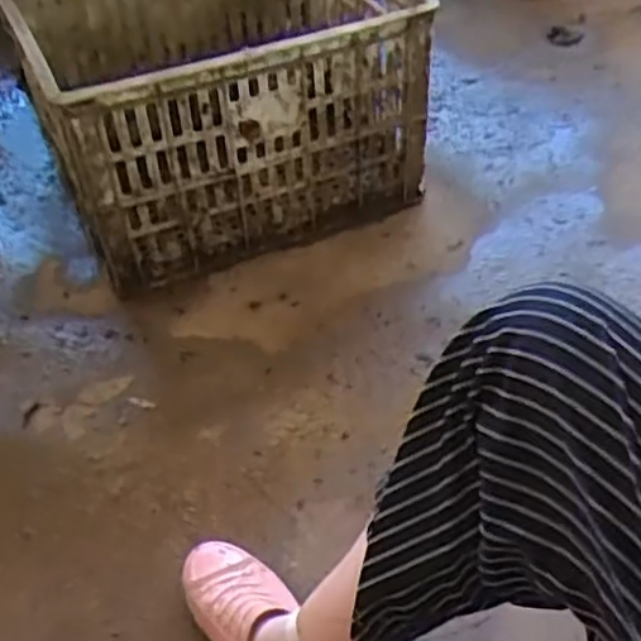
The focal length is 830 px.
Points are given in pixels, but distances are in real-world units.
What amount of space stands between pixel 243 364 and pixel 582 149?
0.732m

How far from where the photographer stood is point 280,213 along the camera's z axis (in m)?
1.255

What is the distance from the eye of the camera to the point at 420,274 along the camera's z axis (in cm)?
119.5

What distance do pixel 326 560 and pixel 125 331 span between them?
1.463 feet

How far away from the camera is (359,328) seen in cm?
110.0

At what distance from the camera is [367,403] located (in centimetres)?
102.0

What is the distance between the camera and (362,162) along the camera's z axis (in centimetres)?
129.3

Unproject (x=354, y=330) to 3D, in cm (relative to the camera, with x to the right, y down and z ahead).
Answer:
(4.5, 1.4, 109.8)

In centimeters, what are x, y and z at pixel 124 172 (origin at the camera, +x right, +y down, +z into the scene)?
(-24.1, -18.2, 105.4)

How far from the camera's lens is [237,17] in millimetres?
1397

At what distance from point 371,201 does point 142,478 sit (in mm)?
569

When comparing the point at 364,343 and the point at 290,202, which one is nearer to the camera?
the point at 364,343

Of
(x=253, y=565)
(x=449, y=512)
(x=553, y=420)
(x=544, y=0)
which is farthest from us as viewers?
(x=544, y=0)

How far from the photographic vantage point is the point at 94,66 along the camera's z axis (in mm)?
1328

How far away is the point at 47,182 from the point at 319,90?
20.89 inches

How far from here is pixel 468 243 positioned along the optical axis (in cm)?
124.7

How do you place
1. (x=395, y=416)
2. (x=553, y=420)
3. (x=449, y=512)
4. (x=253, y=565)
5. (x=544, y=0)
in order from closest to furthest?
(x=553, y=420), (x=449, y=512), (x=253, y=565), (x=395, y=416), (x=544, y=0)

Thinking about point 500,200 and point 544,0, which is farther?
point 544,0

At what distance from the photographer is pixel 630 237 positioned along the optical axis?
4.046 feet

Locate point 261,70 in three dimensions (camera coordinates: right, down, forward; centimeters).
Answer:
(-7.3, -31.1, 106.0)

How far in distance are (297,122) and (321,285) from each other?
22.7 centimetres

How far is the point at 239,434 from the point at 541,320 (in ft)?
1.828
